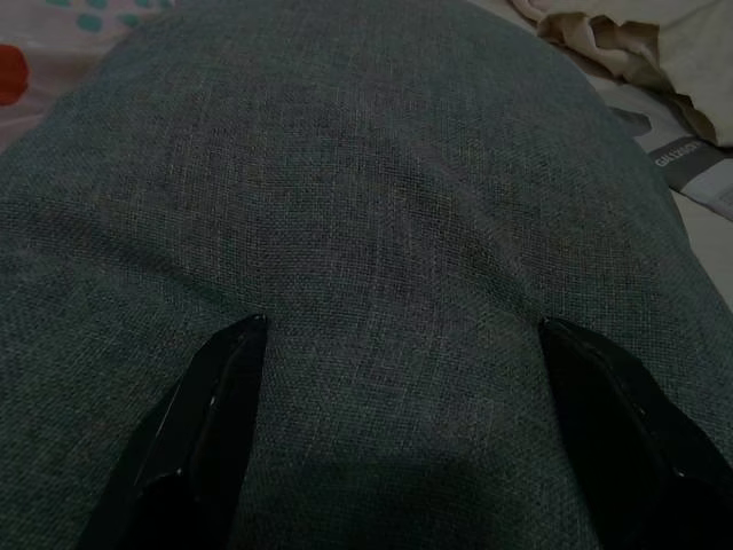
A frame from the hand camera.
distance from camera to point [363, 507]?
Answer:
3.2 in
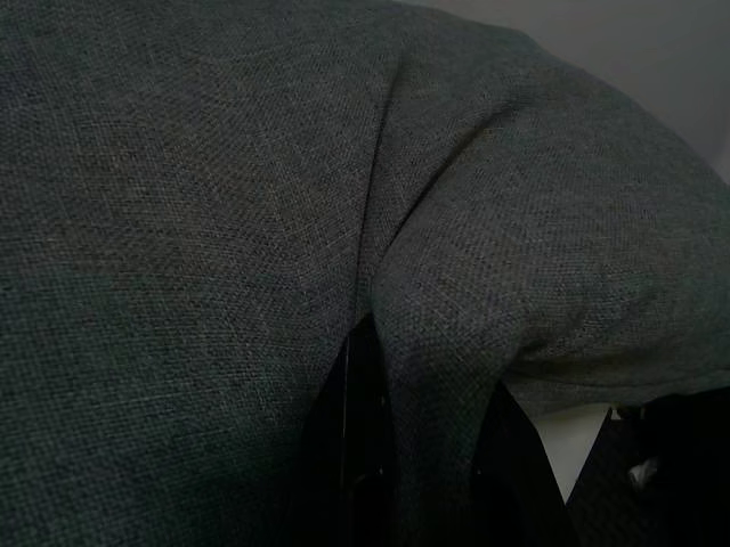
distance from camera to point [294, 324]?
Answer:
3.6 in
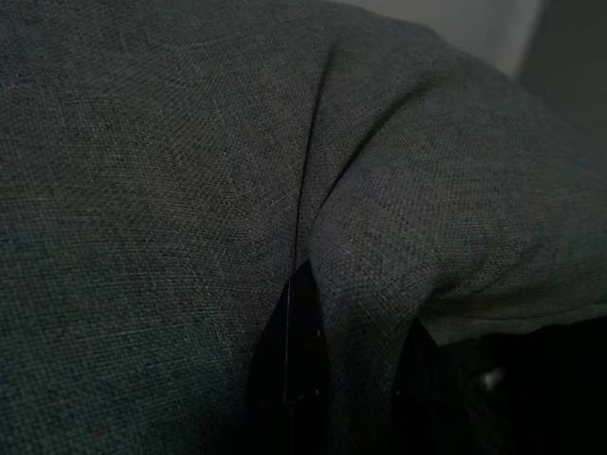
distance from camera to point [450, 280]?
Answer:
3.3 in
